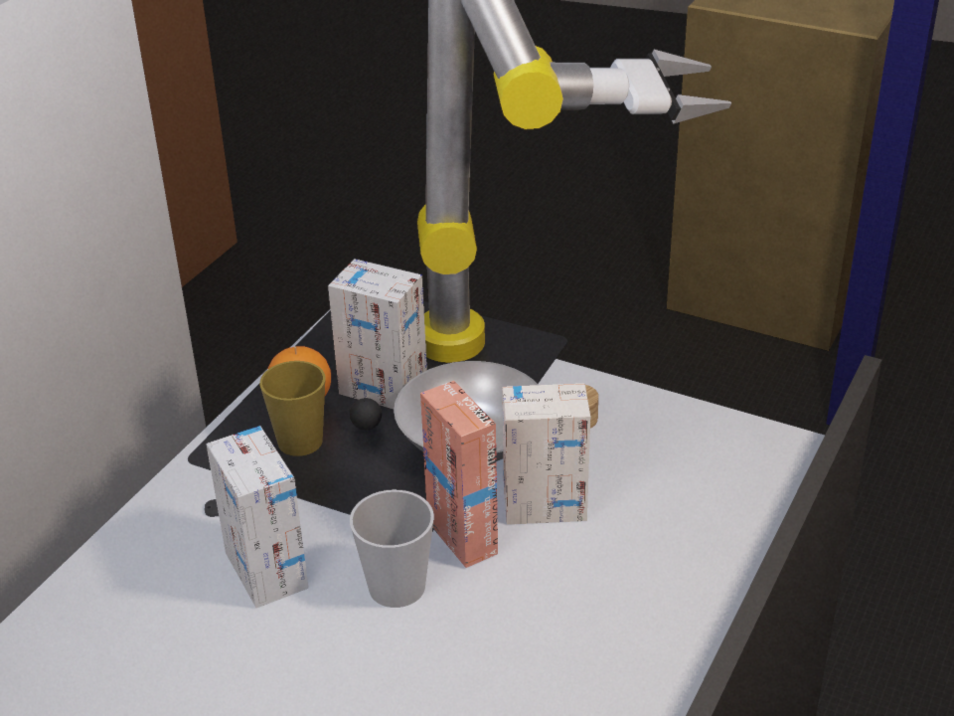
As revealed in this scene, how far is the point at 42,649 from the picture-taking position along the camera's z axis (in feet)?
4.772

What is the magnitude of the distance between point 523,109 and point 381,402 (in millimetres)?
427

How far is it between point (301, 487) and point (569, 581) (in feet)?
1.131

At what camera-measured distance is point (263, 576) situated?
1.475 m

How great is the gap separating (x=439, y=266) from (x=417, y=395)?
165 mm

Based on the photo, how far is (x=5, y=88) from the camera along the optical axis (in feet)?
5.596

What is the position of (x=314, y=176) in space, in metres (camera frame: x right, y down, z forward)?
(-0.445, -0.497, 3.844)

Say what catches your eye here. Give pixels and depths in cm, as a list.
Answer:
- cup [296, 414]: 164.6 cm

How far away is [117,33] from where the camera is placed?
1.861 m

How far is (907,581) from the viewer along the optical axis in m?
2.568

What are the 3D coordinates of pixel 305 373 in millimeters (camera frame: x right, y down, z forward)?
(-207, 19, 1694)

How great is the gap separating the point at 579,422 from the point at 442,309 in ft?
1.198

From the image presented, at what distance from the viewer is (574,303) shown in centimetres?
331.8

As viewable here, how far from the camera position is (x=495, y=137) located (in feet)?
13.139

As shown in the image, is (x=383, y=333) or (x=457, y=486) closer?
(x=457, y=486)

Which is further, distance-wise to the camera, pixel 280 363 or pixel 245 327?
pixel 245 327

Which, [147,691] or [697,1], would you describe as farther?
[697,1]

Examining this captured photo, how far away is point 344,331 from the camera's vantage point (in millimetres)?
1724
